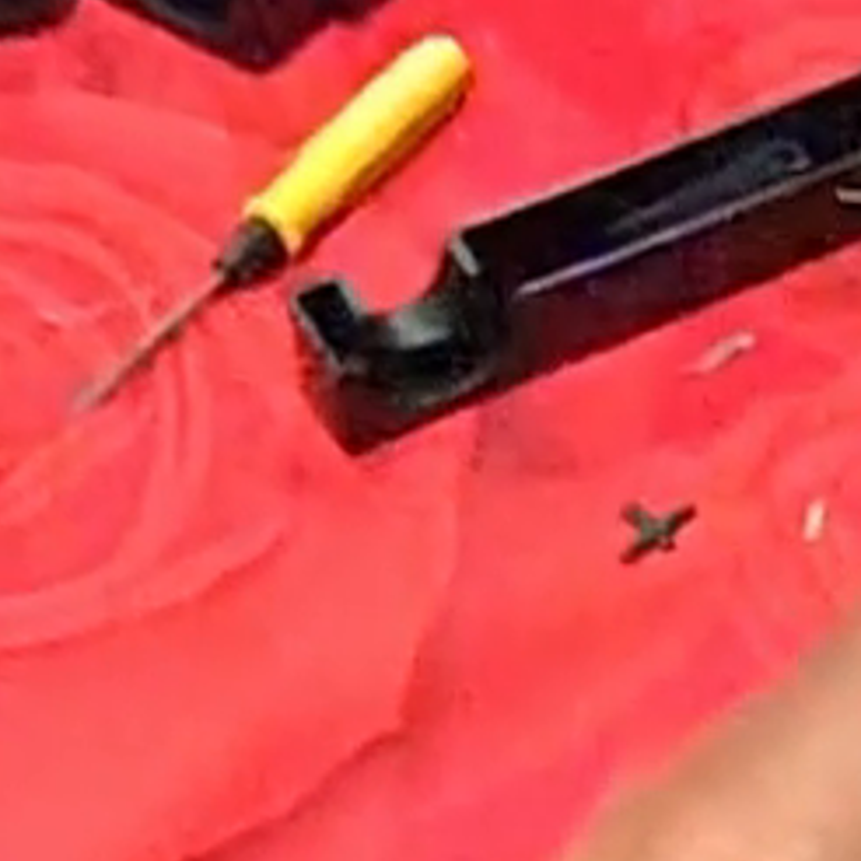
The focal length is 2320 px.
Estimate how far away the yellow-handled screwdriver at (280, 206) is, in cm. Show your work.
Opposite edges: (82, 412), (465, 48)
Real size parallel to the image plane ≈ 11.5 cm
Apparent size = √((465 − 82)² + (412 − 48)²) = 528 px
Distance from the camera = focal length × real size / apparent size = 2320 × 11.5 / 528 = 50.5 cm
